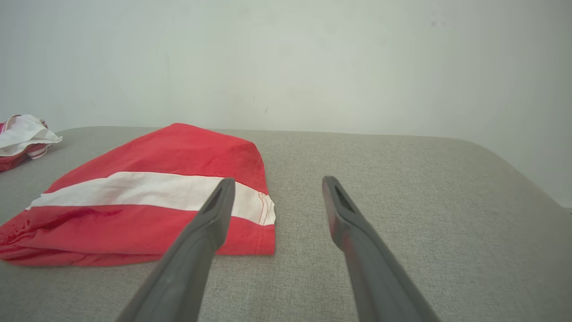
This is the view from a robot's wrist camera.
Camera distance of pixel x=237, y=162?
25.6 cm
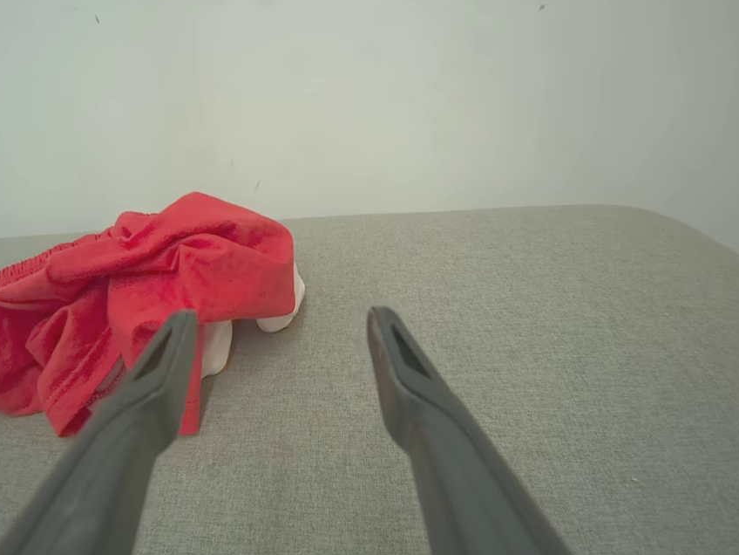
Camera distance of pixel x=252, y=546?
17.7 cm
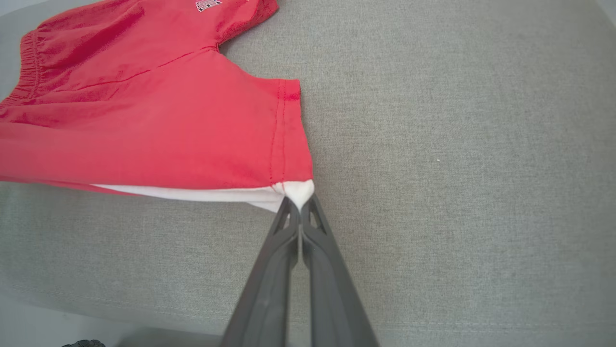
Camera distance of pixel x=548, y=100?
19.7 cm
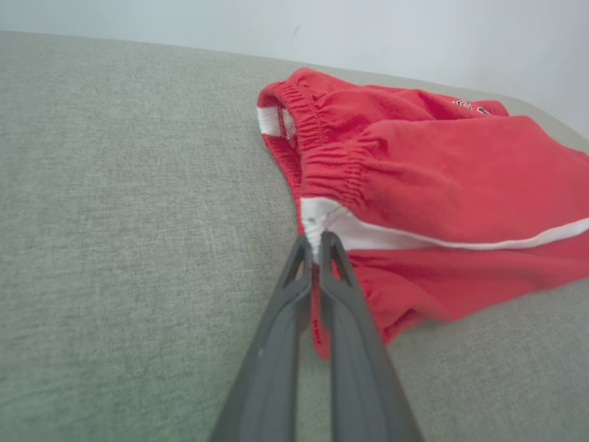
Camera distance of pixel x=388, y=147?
15.5 cm
